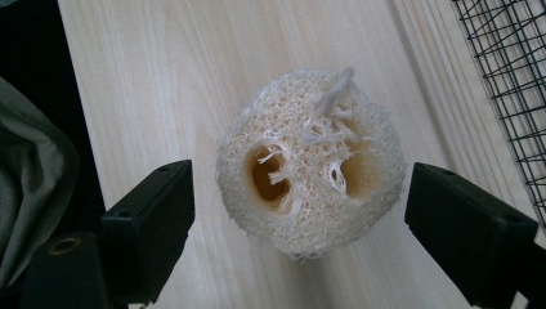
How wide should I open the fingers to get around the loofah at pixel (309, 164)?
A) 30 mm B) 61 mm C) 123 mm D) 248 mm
B

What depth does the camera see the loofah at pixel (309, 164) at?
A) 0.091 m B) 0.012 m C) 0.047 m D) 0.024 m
A

